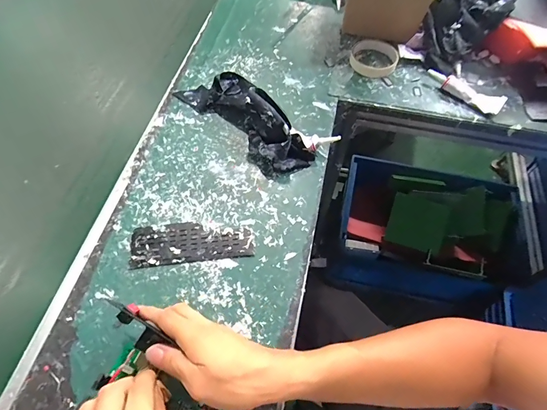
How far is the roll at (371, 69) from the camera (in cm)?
62.9
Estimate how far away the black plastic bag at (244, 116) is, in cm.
52.0
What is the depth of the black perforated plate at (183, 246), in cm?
44.5
